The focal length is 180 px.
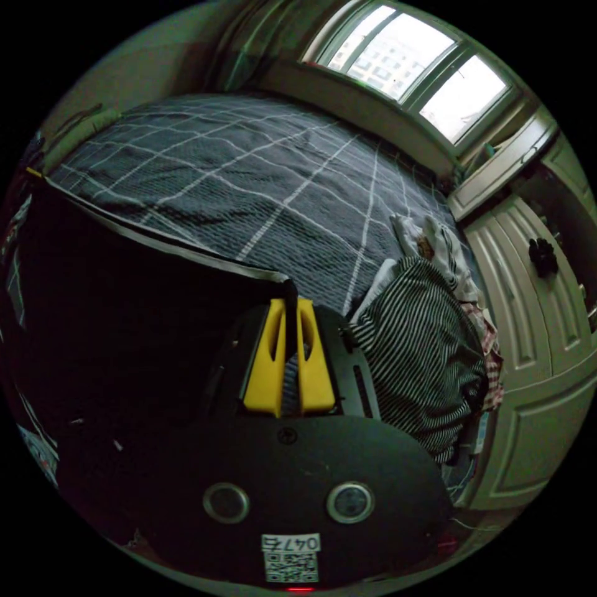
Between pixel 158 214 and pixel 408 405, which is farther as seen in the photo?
pixel 158 214

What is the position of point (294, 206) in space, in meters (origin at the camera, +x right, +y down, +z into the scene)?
(-0.004, -0.221, 0.373)

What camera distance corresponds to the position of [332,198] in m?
0.439

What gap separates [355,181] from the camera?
543mm

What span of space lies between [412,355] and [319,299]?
0.174m

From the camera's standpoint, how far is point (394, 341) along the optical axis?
0.618 ft

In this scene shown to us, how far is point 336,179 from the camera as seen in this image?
0.498 meters

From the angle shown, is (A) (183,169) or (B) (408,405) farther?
(A) (183,169)

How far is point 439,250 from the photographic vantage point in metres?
0.382

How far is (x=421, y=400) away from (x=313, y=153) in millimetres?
793

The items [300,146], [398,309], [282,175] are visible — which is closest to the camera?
[398,309]

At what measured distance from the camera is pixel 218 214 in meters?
0.296

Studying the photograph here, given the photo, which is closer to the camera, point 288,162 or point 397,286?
point 397,286

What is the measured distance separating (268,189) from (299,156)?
0.914ft

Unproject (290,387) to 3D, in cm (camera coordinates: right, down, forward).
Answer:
(-0.8, 12.3, 23.6)

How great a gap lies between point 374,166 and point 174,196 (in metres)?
0.965

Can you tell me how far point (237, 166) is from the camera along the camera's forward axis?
0.368 m

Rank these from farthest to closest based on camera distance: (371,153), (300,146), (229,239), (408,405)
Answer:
(371,153), (300,146), (229,239), (408,405)

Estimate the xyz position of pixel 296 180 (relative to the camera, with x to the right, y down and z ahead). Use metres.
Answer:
(0.002, -0.340, 0.421)

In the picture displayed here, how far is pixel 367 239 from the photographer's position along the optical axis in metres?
0.419

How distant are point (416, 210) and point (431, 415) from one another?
887mm

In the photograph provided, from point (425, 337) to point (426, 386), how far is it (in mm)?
66

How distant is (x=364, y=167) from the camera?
653mm
